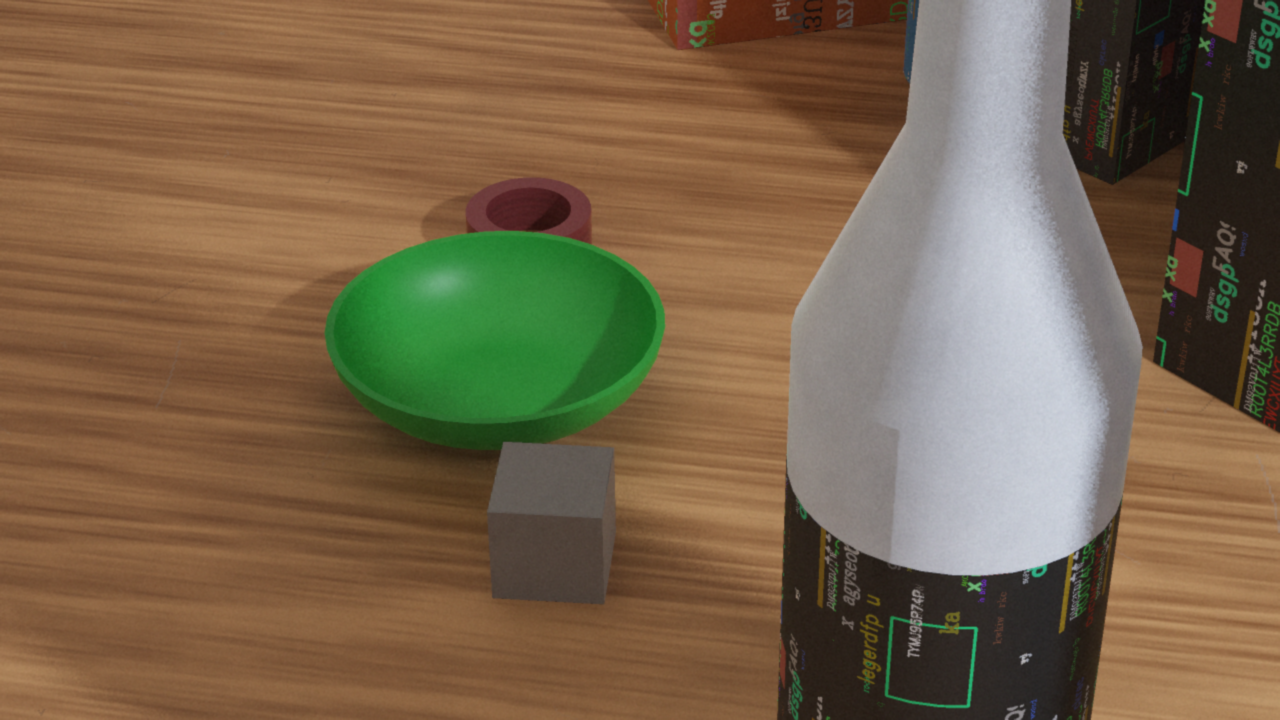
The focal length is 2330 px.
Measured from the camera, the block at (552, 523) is 70 cm away.
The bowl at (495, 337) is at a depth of 83 cm.
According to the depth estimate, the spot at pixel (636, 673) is 69 cm from the camera.
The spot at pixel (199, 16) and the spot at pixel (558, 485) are 42 cm apart.
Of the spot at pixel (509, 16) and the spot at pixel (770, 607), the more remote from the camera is the spot at pixel (509, 16).
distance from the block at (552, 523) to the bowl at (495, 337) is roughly 14 cm
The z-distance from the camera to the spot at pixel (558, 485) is 71 cm.
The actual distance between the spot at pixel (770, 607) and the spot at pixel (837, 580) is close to 20 cm.
